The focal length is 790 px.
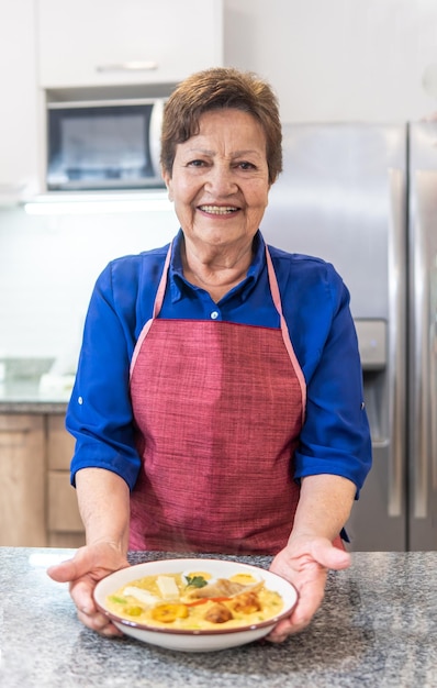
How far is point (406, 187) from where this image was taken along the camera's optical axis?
244 cm

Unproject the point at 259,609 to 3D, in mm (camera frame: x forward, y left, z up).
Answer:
(839, -44, -280)

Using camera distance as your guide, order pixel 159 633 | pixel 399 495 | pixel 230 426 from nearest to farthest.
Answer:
pixel 159 633
pixel 230 426
pixel 399 495

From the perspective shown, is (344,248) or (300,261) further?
(344,248)

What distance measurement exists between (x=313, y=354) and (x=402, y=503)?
1283mm

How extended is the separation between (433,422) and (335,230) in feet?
2.16

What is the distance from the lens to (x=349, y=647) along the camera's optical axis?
2.74 feet

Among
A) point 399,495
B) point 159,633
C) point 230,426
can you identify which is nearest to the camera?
point 159,633

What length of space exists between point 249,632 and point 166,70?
2.31m

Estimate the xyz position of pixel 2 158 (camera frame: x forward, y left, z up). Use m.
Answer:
(2.82, 0.77, 0.66)

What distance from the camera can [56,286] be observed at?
126 inches

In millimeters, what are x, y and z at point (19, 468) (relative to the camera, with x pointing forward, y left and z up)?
(2609, 655, -410)

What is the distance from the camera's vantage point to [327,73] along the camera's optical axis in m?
3.11

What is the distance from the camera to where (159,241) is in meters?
3.14

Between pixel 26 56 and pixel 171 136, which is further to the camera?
pixel 26 56

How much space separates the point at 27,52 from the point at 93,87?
0.26 metres

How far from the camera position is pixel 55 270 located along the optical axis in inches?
126

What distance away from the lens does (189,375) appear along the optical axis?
1.31 meters

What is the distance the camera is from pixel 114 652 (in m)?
0.83

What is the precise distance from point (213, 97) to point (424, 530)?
164 centimetres

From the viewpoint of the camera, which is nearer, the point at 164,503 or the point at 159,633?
the point at 159,633

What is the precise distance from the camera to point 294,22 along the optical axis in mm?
3123

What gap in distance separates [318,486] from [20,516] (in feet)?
5.47
